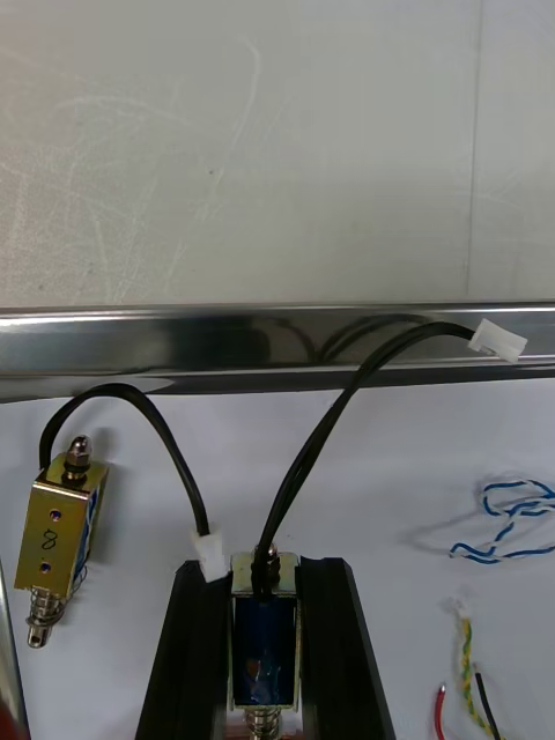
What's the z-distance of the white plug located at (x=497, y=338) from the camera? ~0.114 m
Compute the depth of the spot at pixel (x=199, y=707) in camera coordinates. ~0.065 m
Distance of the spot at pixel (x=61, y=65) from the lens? ~0.098 m
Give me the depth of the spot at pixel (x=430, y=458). ~0.132 m
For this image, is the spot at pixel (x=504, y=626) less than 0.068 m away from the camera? Nope
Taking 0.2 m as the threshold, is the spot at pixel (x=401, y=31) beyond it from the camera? Nope
